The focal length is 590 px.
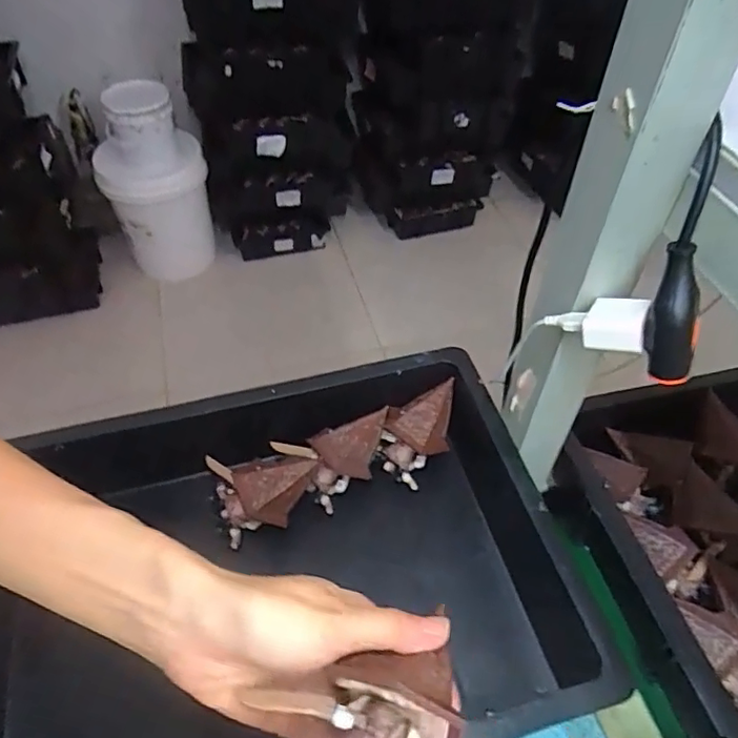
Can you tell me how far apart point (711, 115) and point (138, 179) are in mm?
1501

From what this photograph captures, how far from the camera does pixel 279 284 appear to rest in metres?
1.838

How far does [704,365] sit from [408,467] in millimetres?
308

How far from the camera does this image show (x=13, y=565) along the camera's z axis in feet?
0.917

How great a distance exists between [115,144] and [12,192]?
27.9 centimetres

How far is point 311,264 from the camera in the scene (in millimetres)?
1812

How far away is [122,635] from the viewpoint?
10.64 inches

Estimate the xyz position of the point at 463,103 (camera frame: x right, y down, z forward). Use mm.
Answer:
(251, -707, 1577)

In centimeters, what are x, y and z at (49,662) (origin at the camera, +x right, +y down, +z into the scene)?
(-25.5, 23.5, 47.3)

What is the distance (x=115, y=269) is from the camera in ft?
5.729

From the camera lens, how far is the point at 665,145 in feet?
0.969

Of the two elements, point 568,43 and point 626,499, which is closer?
point 626,499

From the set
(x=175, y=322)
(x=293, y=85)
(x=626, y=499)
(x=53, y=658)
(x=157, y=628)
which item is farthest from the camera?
(x=175, y=322)

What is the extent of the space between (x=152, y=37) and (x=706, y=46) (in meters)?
1.543

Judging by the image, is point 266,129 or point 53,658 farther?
point 266,129

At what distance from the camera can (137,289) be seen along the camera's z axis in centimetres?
177.2

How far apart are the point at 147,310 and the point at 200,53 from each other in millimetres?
723

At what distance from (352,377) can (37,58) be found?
1524mm

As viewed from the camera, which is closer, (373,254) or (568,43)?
(568,43)

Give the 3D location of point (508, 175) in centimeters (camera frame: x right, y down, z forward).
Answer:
(47.3, -65.8, 200.7)

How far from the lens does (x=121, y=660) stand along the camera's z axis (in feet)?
1.594

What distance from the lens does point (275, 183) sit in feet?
5.331

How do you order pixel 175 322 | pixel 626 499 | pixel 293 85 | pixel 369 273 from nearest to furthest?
pixel 626 499, pixel 293 85, pixel 175 322, pixel 369 273
